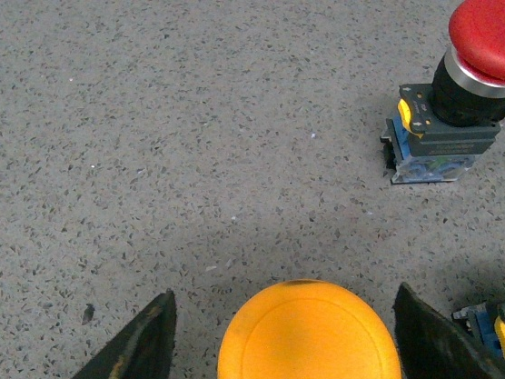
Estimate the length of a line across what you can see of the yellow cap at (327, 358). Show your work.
True size ≈ 4.0 cm
Edge pixels: (219, 358), (398, 358)
Size in pixels = 398 - 219 = 179 px
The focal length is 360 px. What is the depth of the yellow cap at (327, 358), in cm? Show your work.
Distance from the camera = focal length · true size / size in pixels = 360 · 4.0 / 179 = 8.0 cm
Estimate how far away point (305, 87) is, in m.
0.209
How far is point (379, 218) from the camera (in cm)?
17.4
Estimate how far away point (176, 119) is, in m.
0.200
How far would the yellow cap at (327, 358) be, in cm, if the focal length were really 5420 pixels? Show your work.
Distance from the camera = focal length · true size / size in pixels = 5420 · 4.0 / 179 = 121.1 cm
